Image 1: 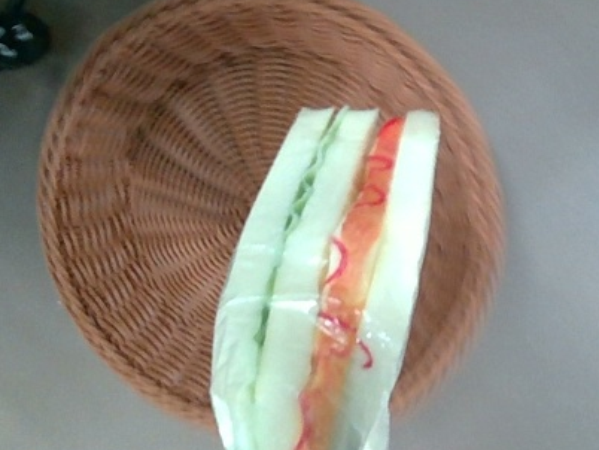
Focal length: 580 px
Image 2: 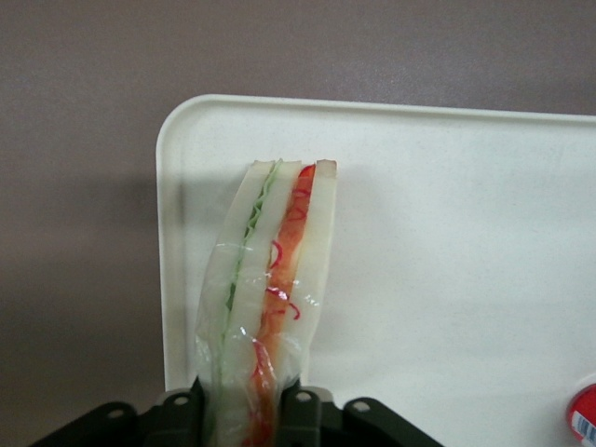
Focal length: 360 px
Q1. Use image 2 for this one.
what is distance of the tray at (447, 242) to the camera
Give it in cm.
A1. 22.3

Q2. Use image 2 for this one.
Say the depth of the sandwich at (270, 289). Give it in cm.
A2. 13.7

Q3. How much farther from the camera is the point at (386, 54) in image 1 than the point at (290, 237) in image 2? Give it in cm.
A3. 18.1

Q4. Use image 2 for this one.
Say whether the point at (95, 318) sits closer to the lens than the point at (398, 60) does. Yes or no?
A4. No.

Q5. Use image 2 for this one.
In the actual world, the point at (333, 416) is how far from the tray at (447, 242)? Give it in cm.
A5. 14.7

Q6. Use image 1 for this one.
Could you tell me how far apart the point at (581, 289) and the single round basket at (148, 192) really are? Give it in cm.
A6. 31.0

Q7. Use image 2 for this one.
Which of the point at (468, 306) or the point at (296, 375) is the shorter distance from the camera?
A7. point at (296, 375)

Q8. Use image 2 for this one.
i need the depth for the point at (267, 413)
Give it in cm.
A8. 11.7

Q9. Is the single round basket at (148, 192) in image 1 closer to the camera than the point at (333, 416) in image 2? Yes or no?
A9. No.

